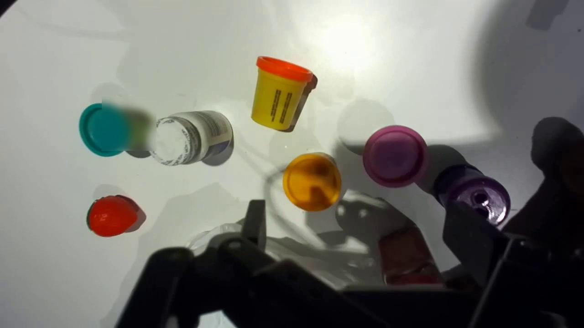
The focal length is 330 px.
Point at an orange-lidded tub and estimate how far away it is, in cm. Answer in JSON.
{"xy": [312, 182], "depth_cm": 28.9}
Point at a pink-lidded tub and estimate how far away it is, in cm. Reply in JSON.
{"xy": [395, 156], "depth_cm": 28.0}
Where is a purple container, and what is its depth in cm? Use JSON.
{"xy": [483, 196], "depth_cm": 25.2}
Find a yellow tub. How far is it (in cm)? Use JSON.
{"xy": [279, 98], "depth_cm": 29.2}
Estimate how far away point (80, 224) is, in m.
0.422
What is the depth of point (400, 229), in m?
0.332
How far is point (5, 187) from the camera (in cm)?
43.1
